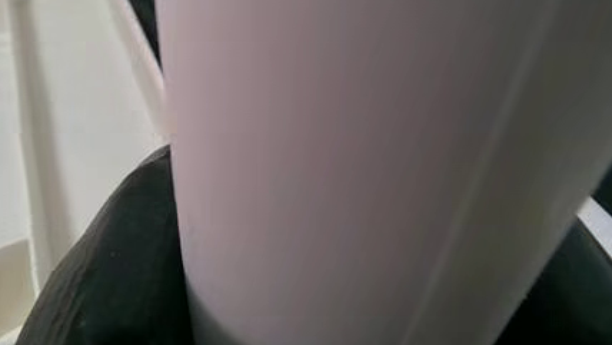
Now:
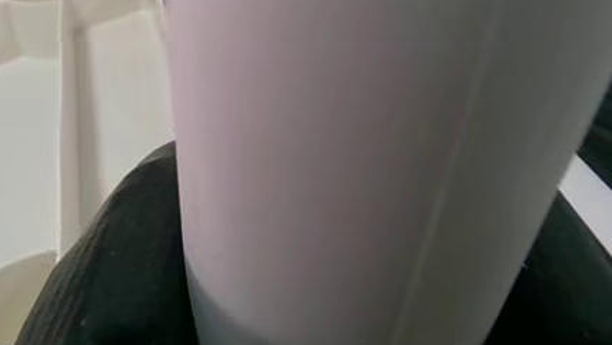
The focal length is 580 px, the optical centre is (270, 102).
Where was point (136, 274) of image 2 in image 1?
on the gripper
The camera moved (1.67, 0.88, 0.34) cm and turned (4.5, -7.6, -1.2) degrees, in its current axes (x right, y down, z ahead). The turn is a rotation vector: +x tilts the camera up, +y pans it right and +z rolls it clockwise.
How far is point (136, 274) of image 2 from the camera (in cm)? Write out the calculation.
In image 1: it moves with the camera, so can't triangulate
Depth ≈ 5.9 cm
